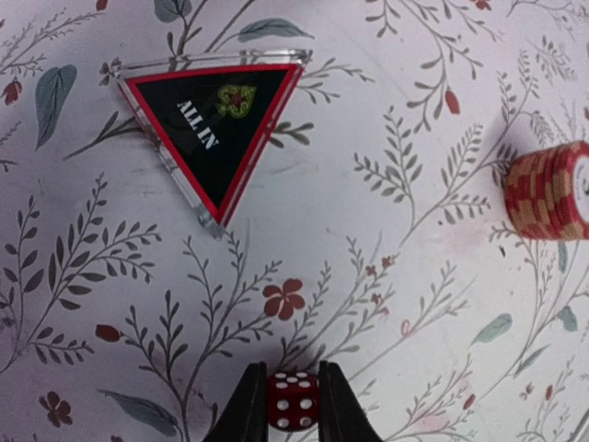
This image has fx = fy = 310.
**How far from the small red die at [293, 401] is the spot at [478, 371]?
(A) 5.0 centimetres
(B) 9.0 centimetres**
B

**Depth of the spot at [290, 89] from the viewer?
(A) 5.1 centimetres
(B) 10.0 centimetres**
B

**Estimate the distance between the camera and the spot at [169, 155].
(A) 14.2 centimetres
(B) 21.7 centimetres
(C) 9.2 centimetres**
C

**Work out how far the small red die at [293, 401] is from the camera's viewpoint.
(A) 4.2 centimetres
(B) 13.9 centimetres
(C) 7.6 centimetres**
C

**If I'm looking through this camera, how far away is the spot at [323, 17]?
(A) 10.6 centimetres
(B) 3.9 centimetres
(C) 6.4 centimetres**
A

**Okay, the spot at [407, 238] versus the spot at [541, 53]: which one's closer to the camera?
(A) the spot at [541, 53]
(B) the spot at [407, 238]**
B

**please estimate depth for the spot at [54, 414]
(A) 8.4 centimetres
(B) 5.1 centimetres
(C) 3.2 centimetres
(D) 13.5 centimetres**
A

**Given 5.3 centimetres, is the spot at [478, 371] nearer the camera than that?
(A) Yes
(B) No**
B

